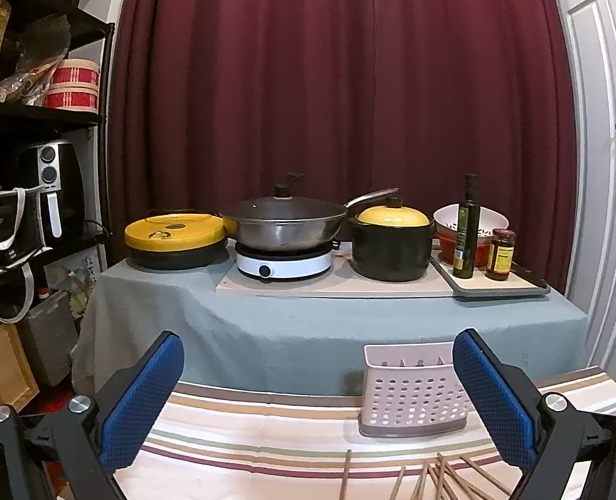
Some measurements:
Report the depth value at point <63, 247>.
Roughly 0.783 m.
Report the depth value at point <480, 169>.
Roughly 1.056 m.
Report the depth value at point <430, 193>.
Roughly 1.109 m.
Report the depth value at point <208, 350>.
Roughly 0.713 m.
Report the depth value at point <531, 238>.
Roughly 1.000 m.
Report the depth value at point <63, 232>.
Roughly 0.782 m.
